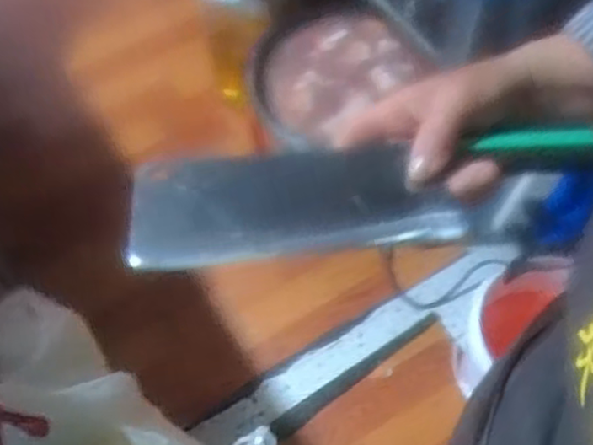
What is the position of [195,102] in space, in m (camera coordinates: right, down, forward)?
(-0.167, -0.200, 1.131)

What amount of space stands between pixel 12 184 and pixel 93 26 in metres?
0.29

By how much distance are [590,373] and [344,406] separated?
0.84 meters

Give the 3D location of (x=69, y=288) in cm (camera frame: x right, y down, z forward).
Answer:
(-37.5, 10.9, 112.7)

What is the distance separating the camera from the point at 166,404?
3.410ft

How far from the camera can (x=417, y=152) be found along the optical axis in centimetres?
37.4

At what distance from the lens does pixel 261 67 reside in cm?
96.6

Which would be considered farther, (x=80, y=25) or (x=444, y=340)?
(x=444, y=340)

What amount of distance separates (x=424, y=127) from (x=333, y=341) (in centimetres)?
75.8

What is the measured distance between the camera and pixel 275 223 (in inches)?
14.26

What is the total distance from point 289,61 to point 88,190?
42.0cm

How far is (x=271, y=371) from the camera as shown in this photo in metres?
1.08

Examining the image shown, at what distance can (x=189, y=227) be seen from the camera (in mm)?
365

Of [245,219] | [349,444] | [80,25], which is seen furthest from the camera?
[349,444]

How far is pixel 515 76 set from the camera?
378 millimetres

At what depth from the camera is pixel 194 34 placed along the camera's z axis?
100.9 cm

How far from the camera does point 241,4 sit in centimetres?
93.8

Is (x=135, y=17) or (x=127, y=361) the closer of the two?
(x=135, y=17)

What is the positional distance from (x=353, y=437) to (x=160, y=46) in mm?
669

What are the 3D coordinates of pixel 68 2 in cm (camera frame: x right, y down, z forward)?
(-30.2, -29.2, 90.5)

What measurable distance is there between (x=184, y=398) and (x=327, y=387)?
0.22m

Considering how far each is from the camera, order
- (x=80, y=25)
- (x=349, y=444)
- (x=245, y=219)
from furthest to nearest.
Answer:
1. (x=349, y=444)
2. (x=80, y=25)
3. (x=245, y=219)

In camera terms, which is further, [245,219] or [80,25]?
[80,25]
